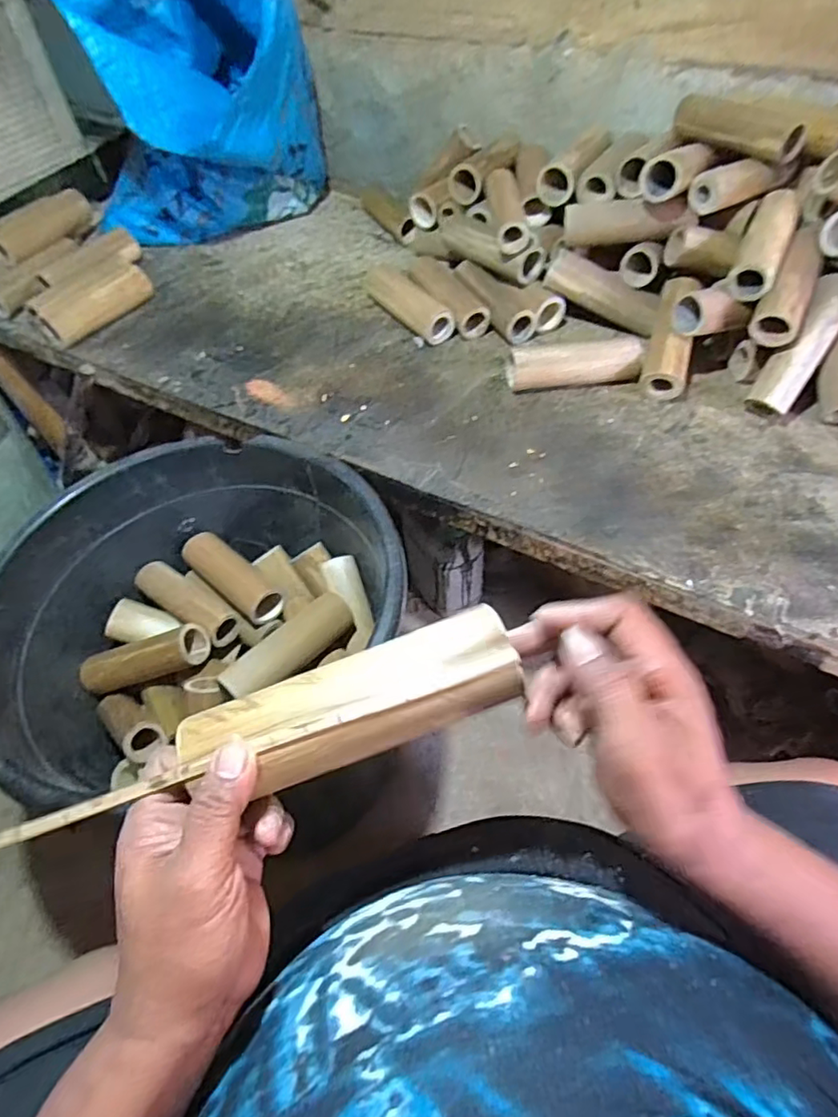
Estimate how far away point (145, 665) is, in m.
0.754
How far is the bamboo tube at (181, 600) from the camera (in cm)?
82.9
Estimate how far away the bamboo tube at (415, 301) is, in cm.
93.7
